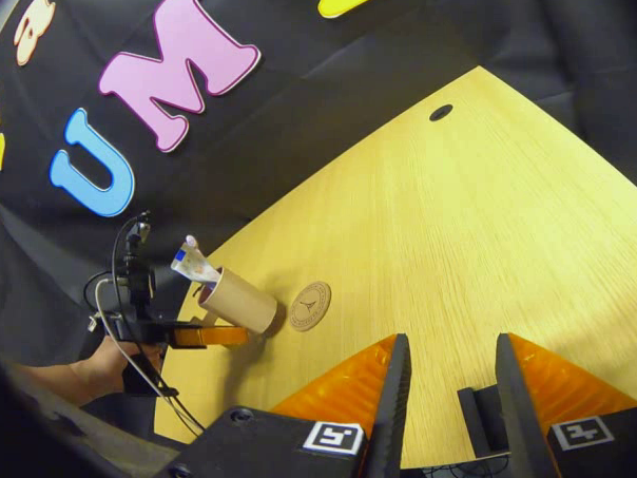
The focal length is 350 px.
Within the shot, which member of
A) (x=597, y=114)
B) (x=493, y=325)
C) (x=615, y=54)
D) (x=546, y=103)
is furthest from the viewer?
(x=546, y=103)

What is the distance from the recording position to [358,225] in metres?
0.523

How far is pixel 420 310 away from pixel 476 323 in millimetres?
69

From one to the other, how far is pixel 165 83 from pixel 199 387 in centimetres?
73.6

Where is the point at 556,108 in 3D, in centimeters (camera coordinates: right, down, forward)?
(49.1, -31.6, 53.7)

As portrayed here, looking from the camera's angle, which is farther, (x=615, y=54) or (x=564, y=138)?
(x=615, y=54)

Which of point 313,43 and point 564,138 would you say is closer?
point 564,138

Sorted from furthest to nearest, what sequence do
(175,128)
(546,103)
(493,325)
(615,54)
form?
1. (175,128)
2. (546,103)
3. (615,54)
4. (493,325)

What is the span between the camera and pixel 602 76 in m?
0.368

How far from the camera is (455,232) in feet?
1.078

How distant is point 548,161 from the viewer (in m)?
0.267

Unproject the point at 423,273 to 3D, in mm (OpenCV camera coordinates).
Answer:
(104, 42, 331)

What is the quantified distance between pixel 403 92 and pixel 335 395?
28.59 inches

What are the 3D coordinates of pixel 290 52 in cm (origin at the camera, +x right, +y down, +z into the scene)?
(-9.2, -42.8, 61.7)

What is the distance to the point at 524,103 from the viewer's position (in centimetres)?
36.2

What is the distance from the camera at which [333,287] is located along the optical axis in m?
0.471

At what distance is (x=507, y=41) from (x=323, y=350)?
2.426 ft

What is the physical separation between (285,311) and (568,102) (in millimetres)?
722

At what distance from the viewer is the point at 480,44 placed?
54.9 cm

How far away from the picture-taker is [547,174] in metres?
0.260

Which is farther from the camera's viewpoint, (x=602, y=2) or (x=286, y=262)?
(x=286, y=262)

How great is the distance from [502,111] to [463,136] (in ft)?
0.239

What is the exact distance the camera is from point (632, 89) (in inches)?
12.87
